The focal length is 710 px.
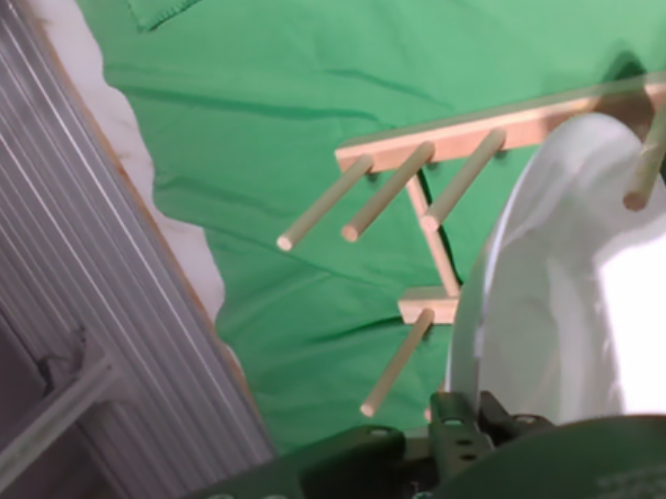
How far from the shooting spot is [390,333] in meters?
0.513

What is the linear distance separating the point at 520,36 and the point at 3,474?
593 millimetres

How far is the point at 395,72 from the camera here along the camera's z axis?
0.399m

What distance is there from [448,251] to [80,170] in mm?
331

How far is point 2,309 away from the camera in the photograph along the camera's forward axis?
0.817 meters

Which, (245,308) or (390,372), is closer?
(390,372)

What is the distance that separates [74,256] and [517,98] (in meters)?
0.469

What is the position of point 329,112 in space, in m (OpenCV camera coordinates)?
(-0.002, -0.085, 0.437)

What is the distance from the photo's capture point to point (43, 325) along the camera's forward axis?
79.1 centimetres

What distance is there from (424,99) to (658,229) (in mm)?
170

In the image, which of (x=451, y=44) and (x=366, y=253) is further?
(x=366, y=253)

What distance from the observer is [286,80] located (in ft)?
1.442

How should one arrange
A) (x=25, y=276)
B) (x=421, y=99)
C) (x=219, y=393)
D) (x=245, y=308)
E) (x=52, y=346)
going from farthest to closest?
(x=52, y=346)
(x=25, y=276)
(x=219, y=393)
(x=245, y=308)
(x=421, y=99)

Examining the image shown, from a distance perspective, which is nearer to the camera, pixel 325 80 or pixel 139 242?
pixel 325 80

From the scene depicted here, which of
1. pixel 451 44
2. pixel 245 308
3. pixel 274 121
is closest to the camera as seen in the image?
pixel 451 44

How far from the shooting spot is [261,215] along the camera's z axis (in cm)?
51.0

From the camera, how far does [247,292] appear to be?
1.863ft

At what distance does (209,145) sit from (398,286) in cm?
16.5

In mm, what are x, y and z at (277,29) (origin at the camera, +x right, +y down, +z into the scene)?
(-33, -131, 422)

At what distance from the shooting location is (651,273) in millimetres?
266

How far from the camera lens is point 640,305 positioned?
0.870 feet

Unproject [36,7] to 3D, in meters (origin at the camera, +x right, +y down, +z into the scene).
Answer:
(-0.214, -0.175, 0.518)

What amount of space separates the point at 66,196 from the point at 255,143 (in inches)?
9.45
